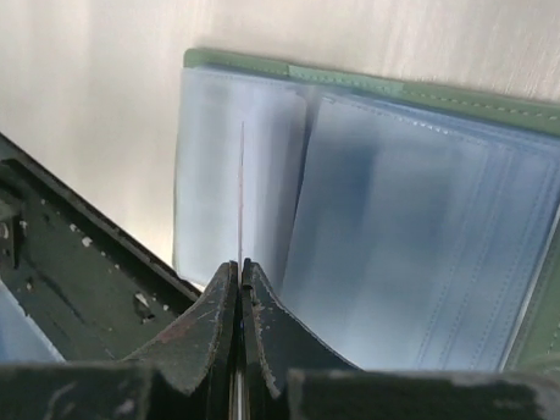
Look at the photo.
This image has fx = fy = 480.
Query: Checking: how far is the spot at pixel (422,353) from my camera right now?
1) 6.9 centimetres
2) 3.2 centimetres
3) 14.7 centimetres
Result: 3
Query: Work out how far the spot at pixel (541,3) is from the camera's viewpoint.
1) 25.3 centimetres
2) 11.6 centimetres
Result: 2
Query: Range to the spot at pixel (372,136)?
1) 23.6 centimetres
2) 62.9 centimetres
3) 14.5 centimetres
4) 38.5 centimetres
Result: 3
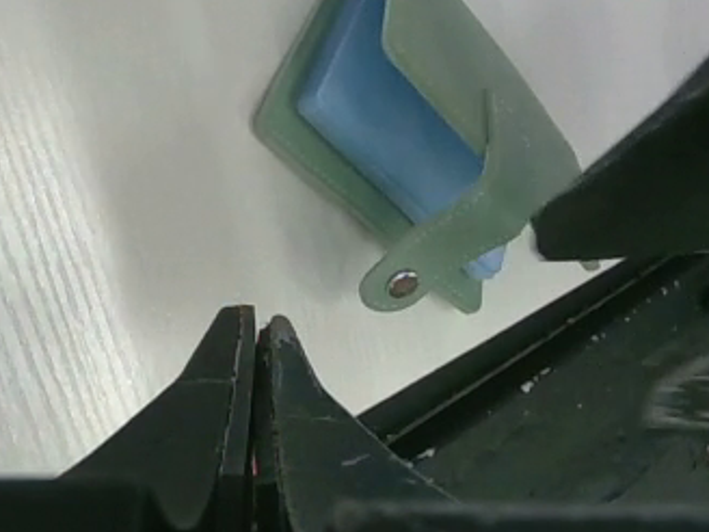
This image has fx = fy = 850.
Query: Checking: how far is the spot at pixel (450,24) from my camera right now?
1) 11.8 centimetres
2) 24.6 centimetres
Result: 2
Query: Work out how far the spot at pixel (74,411) is from the camera's viewpoint.
1) 19.9 centimetres
2) 29.1 centimetres
Result: 1
Query: Range to the spot at pixel (632,312)?
1) 18.8 centimetres
2) 36.3 centimetres
3) 5.0 centimetres
4) 9.7 centimetres
Result: 2
